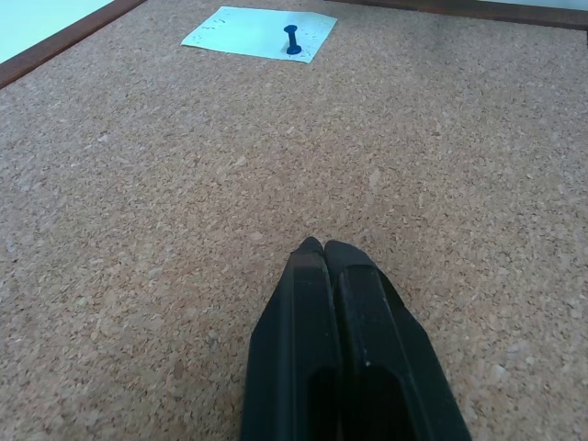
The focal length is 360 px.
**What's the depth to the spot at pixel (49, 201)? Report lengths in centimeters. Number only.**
12.9

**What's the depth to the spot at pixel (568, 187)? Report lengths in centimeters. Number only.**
12.0

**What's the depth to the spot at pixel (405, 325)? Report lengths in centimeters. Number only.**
7.0

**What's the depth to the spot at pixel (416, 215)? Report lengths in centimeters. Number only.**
11.6

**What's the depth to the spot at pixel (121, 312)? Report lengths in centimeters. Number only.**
10.1

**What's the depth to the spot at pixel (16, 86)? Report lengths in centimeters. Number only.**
18.1

